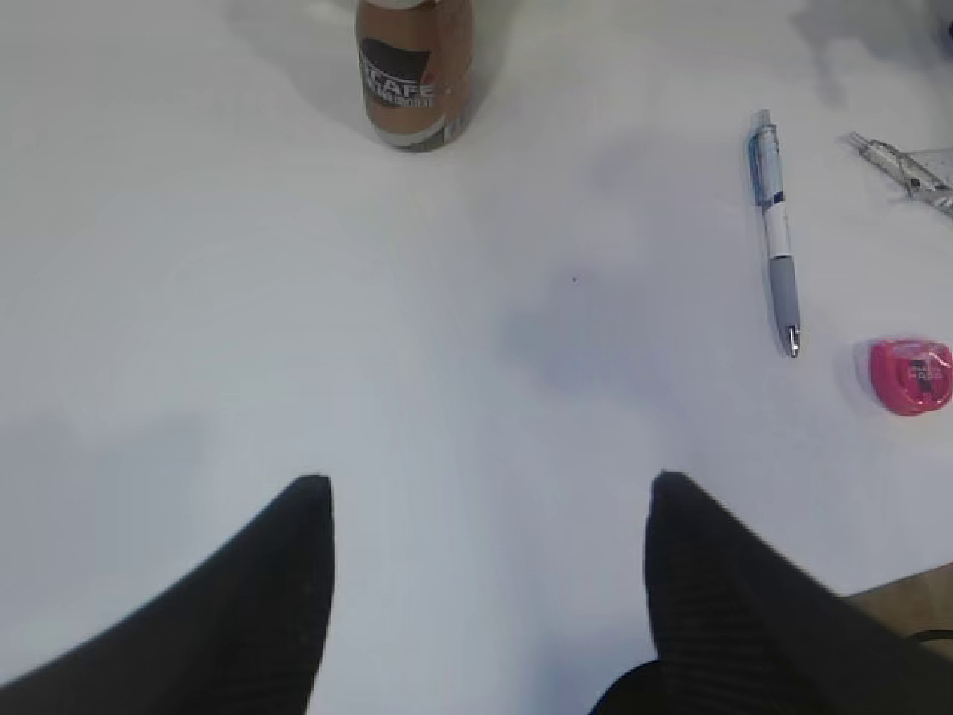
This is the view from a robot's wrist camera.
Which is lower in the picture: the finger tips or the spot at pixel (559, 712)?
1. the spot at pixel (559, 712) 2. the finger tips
1
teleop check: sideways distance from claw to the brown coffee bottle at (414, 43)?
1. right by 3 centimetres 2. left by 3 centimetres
2
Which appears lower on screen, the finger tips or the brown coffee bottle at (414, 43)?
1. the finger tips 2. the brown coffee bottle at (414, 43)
1
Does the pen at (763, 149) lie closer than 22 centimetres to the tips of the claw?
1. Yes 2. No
2
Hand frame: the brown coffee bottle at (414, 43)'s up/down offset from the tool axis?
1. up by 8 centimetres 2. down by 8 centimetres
1
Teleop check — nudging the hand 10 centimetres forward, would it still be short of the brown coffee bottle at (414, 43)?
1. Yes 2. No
1
